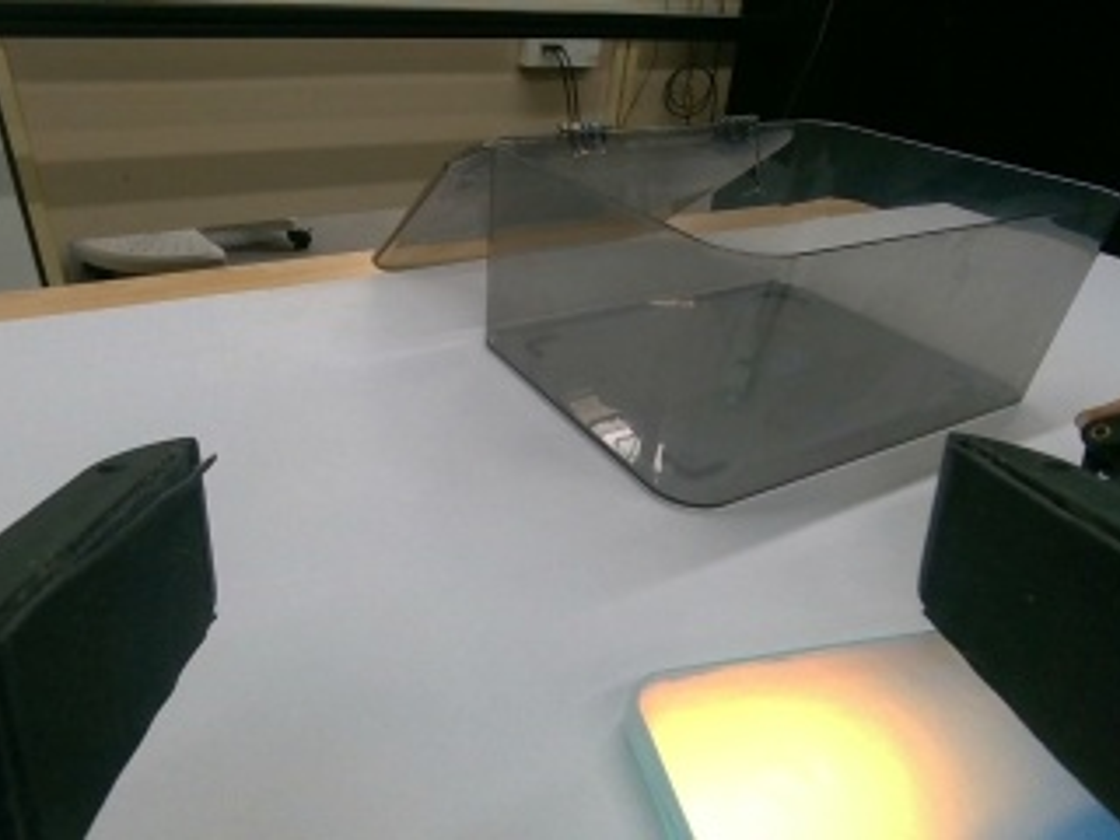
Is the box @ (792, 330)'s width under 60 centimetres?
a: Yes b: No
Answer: a: Yes
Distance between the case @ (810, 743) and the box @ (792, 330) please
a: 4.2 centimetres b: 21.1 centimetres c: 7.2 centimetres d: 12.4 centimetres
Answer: d: 12.4 centimetres
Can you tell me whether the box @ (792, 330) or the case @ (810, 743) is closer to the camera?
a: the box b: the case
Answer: b: the case
